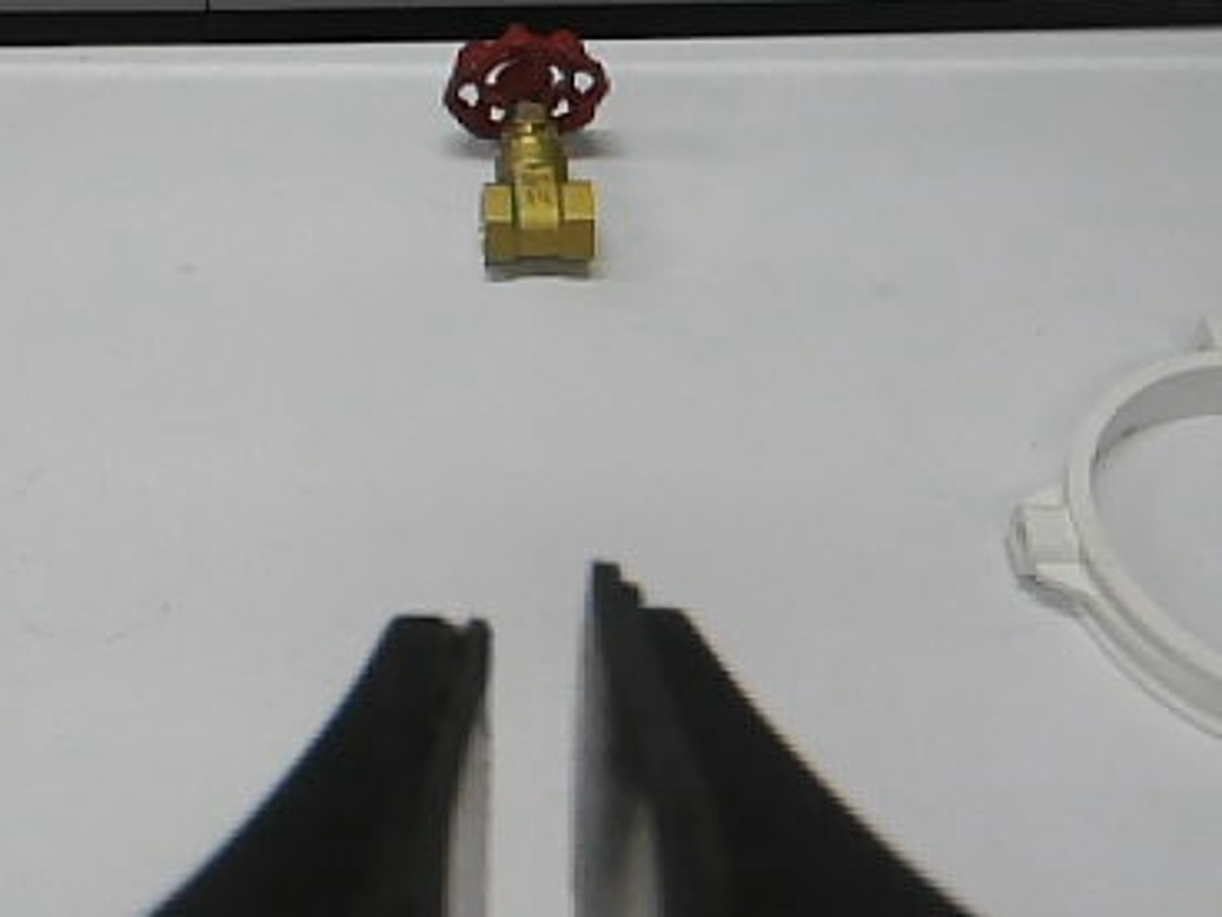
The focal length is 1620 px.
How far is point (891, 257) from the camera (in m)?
0.505
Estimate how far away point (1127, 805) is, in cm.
37.4
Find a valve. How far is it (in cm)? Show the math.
Location: (526, 84)
Endpoints: (526, 28), (526, 260)
Size in the image = 260 − 28 = 232 px
Actual size ≈ 7.3 cm
Depth = focal length × actual size / size in the image = 1620 × 7.3 / 232 = 51.0 cm
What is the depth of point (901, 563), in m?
0.423
